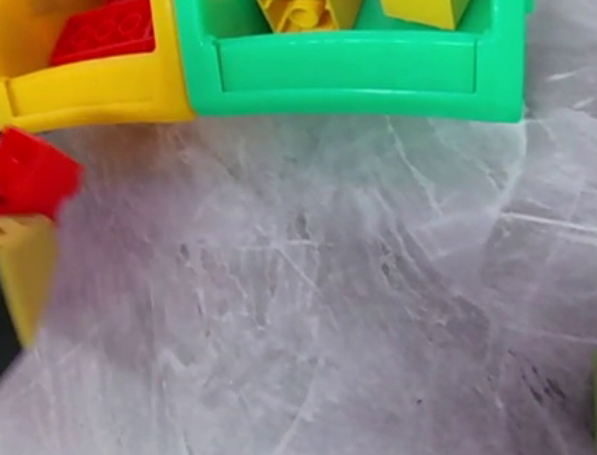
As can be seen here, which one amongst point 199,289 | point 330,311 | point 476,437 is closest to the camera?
point 476,437

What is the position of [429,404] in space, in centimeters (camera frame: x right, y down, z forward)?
(4.1, 5.6, 17.7)

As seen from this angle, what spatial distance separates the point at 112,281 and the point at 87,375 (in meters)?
0.041

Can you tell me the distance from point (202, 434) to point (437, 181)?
0.124 metres

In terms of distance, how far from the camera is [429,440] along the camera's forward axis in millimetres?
172

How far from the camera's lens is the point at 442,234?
197 millimetres

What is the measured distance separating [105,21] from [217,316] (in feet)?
0.542

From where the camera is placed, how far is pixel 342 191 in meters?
0.217

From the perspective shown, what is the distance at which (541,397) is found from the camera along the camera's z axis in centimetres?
16.5

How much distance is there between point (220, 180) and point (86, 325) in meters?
0.084

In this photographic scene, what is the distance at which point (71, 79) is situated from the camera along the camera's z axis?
0.764 feet

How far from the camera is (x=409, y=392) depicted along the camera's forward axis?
180mm

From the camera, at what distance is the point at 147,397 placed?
212 millimetres

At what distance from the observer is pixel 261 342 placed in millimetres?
205

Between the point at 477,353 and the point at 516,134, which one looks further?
the point at 516,134

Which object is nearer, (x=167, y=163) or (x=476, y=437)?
(x=476, y=437)

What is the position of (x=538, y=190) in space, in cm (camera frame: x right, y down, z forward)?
(8.3, -1.4, 19.1)

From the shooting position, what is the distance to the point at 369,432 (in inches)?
7.07

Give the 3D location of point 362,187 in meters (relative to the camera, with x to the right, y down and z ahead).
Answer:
(0.024, -0.015, 0.215)

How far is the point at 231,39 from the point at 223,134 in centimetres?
5.6

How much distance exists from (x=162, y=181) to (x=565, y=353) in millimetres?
175

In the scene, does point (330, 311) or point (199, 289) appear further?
point (199, 289)

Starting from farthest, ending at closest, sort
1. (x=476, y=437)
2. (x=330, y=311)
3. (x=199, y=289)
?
1. (x=199, y=289)
2. (x=330, y=311)
3. (x=476, y=437)
